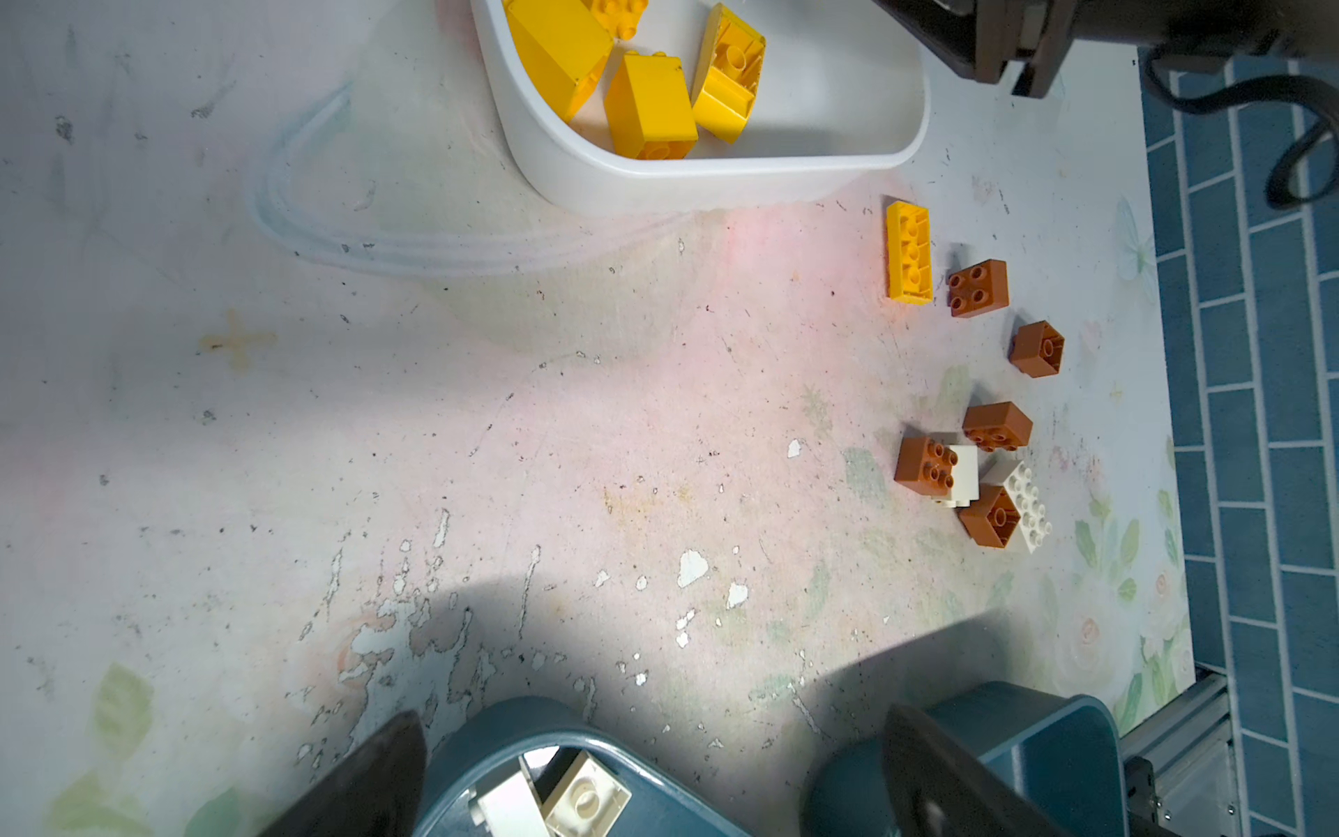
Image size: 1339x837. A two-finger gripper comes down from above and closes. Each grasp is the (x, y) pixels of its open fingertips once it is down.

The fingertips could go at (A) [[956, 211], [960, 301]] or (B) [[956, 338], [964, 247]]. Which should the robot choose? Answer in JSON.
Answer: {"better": "B", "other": "finger_hits_object"}

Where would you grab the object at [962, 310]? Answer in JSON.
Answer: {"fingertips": [[961, 249], [966, 339]]}

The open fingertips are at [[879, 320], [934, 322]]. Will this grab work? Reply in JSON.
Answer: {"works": false, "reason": "misses"}

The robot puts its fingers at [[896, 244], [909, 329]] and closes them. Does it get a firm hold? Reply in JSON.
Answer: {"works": false, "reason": "finger_hits_object"}

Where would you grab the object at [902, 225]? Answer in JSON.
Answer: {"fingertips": [[886, 193], [919, 319]]}

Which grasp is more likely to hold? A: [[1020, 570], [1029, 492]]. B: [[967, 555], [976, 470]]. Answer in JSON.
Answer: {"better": "B", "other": "off_balance"}

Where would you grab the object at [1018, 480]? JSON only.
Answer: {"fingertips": [[941, 522], [945, 428]]}

